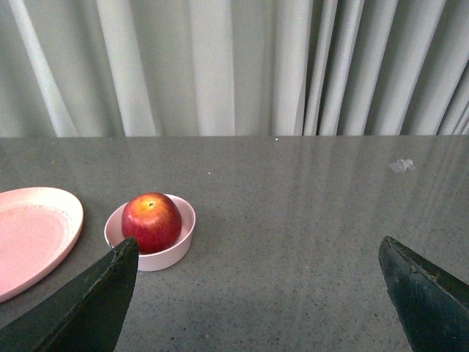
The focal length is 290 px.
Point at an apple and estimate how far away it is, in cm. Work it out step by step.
Position in the image: (152, 219)
Edge pixels: (121, 230), (180, 215)
Size in pixels = √((180 - 121)² + (230 - 215)²) = 61 px
True size ≈ 7.6 cm
Distance = focal length × true size / size in pixels = 290 × 7.6 / 61 = 36.1 cm
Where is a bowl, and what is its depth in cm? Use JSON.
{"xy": [160, 260], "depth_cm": 35.5}
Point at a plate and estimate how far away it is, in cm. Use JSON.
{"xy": [41, 218], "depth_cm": 45.3}
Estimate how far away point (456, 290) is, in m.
0.072
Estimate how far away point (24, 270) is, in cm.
36.9
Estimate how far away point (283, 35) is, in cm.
57.5
